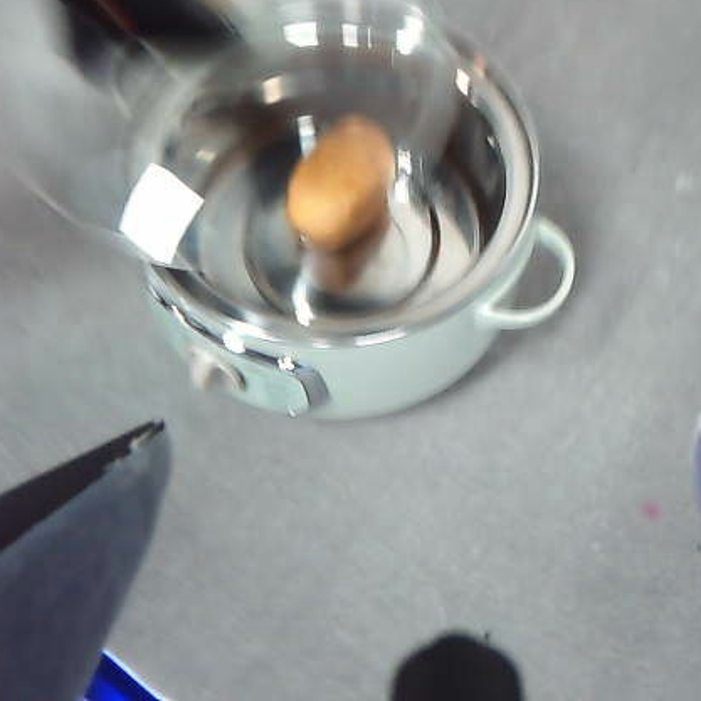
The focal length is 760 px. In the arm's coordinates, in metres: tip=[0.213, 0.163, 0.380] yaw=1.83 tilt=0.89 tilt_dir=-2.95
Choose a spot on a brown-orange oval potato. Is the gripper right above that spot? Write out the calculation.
Brown-orange oval potato: pixel (342, 184)
Going straight down, the gripper lands at: (384, 639)
Error right in the image ~ -0.042 m
Error up in the image ~ 0.242 m
Image right, in the arm's axes = (cos(yaw), sin(yaw)) = (cos(1.83), sin(1.83)) = (-0.256, 0.967)
Image up, in the arm's axes = (-sin(yaw), cos(yaw)) = (-0.967, -0.256)
Move = error right * image right + error up * image up = -0.042 * (-0.256, 0.967) + 0.242 * (-0.967, -0.256) = (-0.223, -0.103) m
Target = tip + move = (0.213, 0.163) + (-0.223, -0.103) = (-0.010, 0.060) m
Distance to move = sqrt((-0.223)**2 + (-0.103)**2) = 0.246 m
Lined up (within 0.02 m)? 0.246 >= 0.02, so no
